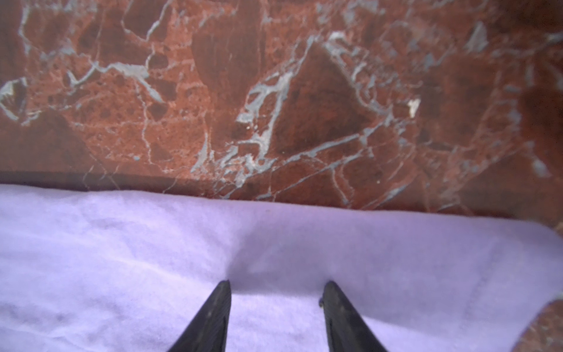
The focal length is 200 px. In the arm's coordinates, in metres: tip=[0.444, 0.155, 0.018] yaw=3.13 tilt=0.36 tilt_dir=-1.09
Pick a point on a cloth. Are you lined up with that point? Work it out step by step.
Cloth: pixel (114, 263)
Spot straight below the gripper: (272, 289)
Error right in the picture ≈ -0.087 m
Error up in the picture ≈ 0.005 m
Picture right, in the arm's axes = (cos(yaw), sin(yaw)) = (cos(3.13), sin(3.13)) = (-1.000, 0.012)
Picture up, in the arm's axes = (-sin(yaw), cos(yaw)) = (-0.012, -1.000)
Move = error right * picture right + error up * picture up = -0.087 * (-1.000, 0.012) + 0.005 * (-0.012, -1.000) = (0.087, -0.006) m
New position = tip + move = (0.444, 0.155) + (0.087, -0.006) = (0.531, 0.149) m
Distance to move = sqrt(0.087^2 + (-0.006)^2) = 0.087 m
Lined up (within 0.02 m)? 0.087 >= 0.02, so no
